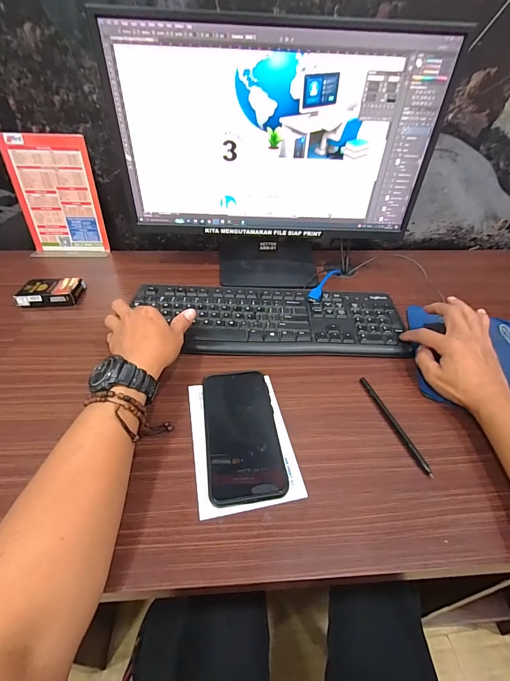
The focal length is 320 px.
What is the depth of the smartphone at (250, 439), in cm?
36.8
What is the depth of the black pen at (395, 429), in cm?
38.7
